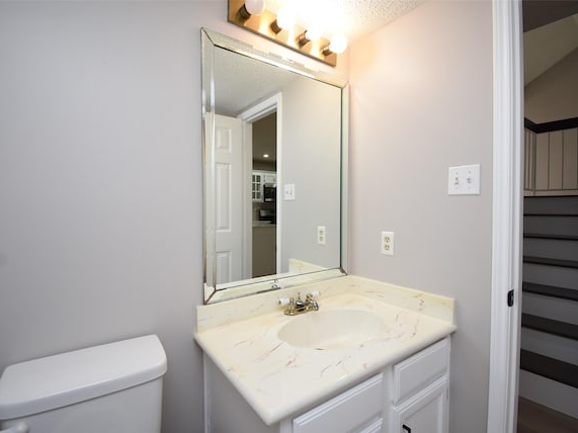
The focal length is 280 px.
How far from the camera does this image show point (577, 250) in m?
2.20

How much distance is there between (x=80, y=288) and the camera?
0.89 m

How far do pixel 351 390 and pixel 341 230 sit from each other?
2.91 feet

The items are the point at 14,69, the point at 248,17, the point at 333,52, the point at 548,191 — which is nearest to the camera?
the point at 14,69

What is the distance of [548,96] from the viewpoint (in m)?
4.02

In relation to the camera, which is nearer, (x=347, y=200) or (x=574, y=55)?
(x=347, y=200)

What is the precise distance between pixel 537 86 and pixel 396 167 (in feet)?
14.7

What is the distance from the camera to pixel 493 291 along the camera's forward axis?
1.07 metres

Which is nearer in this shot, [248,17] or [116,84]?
[116,84]

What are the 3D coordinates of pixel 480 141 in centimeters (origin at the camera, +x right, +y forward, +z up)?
(74, 110, 29)

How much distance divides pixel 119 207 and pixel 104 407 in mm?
585

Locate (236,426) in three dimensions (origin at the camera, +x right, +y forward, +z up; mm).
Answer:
(-172, 911, -683)

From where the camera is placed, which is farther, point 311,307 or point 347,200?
point 347,200

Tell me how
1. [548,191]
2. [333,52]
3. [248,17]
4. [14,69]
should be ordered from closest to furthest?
[14,69], [248,17], [333,52], [548,191]

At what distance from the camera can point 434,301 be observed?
4.01 feet

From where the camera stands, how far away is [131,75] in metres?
0.96

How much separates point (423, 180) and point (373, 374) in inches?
32.9

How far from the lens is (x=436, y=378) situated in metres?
1.13

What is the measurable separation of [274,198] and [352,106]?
689 millimetres

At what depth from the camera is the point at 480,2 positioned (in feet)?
3.56

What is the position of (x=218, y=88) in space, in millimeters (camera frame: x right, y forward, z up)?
(-292, 1153, 527)

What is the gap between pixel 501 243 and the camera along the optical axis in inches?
41.0

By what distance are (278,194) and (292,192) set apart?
8cm
